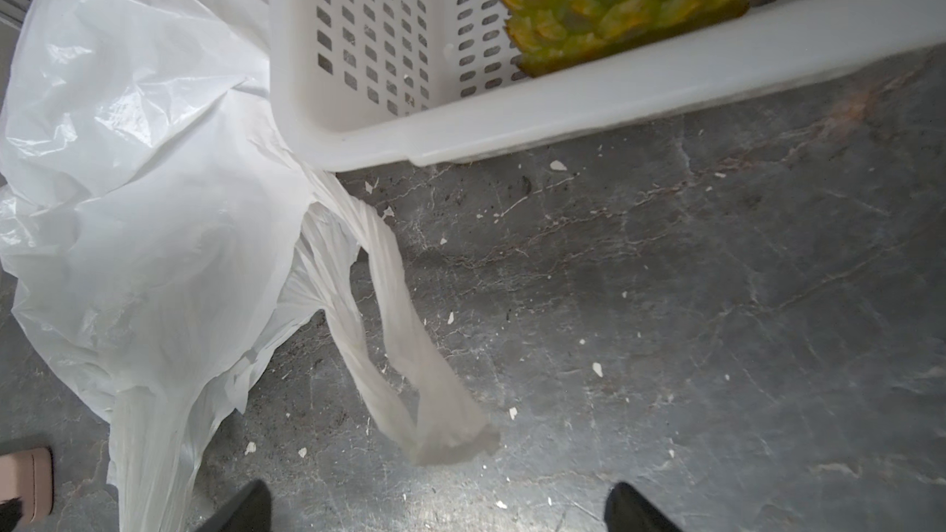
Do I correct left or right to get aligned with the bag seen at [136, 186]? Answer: Left.
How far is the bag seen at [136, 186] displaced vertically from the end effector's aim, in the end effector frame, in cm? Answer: Up: 2.5 cm.
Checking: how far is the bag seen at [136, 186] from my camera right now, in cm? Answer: 29.5 cm.
